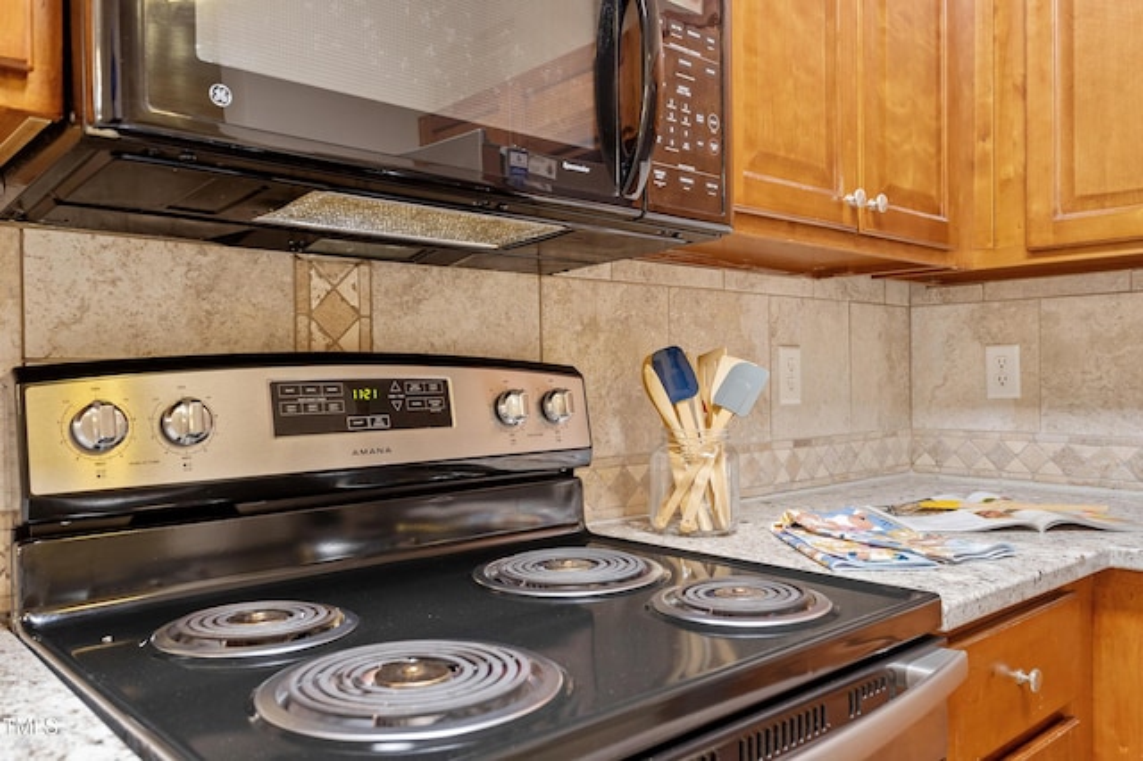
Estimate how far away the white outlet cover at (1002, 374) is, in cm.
196.0
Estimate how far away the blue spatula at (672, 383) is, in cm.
130.5
